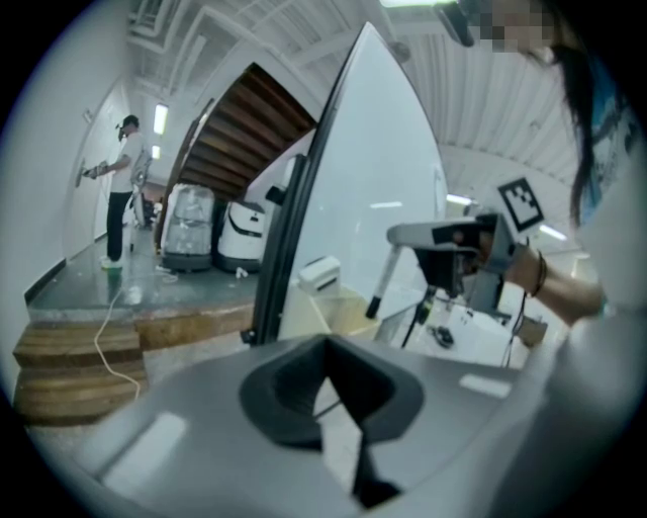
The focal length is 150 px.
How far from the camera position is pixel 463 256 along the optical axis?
0.155 meters

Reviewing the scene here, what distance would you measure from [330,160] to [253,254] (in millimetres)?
2265

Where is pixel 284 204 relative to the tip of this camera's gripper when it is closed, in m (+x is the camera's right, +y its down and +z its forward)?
(-0.059, -0.120, 0.068)

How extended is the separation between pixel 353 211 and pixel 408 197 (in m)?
0.283

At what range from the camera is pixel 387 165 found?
12.41 inches

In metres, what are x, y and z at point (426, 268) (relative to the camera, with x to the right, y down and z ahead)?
(0.142, 0.014, 0.192)

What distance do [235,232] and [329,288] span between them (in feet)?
7.146

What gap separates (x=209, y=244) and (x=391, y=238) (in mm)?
2314

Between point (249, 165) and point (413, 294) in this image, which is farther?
point (249, 165)

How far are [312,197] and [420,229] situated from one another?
0.147 meters

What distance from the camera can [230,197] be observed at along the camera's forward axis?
2495 mm

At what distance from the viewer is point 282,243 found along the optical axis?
0.617 feet

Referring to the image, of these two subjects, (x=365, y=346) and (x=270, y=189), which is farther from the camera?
(x=270, y=189)

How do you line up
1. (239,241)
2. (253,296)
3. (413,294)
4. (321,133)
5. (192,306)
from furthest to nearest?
1. (239,241)
2. (253,296)
3. (192,306)
4. (413,294)
5. (321,133)

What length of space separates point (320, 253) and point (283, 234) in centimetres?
7.8

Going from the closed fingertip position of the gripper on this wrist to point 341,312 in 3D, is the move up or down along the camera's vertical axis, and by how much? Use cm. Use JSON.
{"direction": "down", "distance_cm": 3.0}

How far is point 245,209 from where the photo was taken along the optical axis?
76.15 inches

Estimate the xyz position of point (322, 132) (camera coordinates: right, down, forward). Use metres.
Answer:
(-0.004, -0.191, 0.190)

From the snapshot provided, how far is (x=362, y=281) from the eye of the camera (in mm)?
348

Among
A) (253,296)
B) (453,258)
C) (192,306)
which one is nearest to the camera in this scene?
(453,258)

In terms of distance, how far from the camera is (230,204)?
6.074 ft

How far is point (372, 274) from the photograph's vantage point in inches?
14.70

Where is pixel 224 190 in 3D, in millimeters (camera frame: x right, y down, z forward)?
(-1819, -1231, 2323)

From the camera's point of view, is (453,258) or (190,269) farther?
(190,269)

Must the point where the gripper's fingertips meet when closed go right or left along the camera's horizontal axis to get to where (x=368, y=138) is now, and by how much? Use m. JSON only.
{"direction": "right", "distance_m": 0.078}

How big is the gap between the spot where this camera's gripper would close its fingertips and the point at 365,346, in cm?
3.7

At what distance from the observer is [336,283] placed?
20.3 cm
